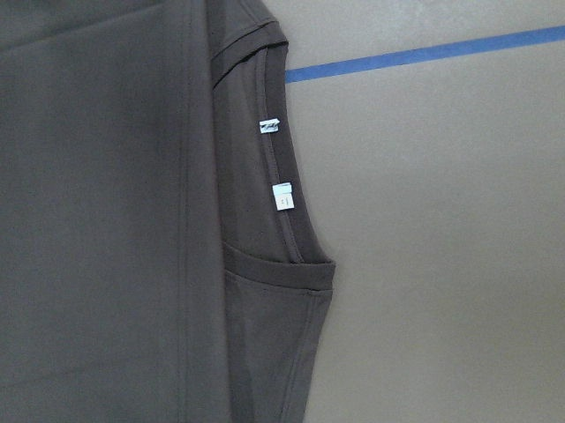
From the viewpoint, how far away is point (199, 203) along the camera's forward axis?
0.956 feet

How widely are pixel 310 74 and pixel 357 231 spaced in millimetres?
117

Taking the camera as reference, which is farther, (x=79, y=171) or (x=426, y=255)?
(x=79, y=171)

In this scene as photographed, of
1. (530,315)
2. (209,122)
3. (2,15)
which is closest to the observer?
(530,315)

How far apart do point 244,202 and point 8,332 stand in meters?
0.200

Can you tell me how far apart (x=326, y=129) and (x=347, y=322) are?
0.134 meters

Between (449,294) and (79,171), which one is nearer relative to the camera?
(449,294)

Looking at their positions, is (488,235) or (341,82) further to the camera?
(341,82)

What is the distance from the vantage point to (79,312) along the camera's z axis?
294 millimetres

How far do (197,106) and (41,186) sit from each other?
5.29 inches

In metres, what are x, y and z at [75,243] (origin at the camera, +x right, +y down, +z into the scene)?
(-0.153, 0.025, 0.300)

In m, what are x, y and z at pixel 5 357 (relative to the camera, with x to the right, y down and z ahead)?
(-0.203, 0.108, 0.297)

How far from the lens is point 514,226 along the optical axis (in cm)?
26.5

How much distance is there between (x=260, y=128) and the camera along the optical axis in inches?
11.42

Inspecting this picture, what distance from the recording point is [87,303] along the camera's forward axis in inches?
11.55

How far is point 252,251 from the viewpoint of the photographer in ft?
0.928

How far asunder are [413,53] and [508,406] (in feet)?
0.787

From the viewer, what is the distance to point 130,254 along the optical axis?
0.294 metres

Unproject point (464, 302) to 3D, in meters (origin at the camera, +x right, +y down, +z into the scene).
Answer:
(0.117, 0.060, 0.264)

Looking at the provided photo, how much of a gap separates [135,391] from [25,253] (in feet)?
0.435

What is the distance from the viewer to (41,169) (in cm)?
31.1

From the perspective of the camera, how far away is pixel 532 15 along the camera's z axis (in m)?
0.278

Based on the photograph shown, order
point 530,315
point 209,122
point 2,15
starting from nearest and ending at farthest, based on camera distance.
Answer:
1. point 530,315
2. point 209,122
3. point 2,15
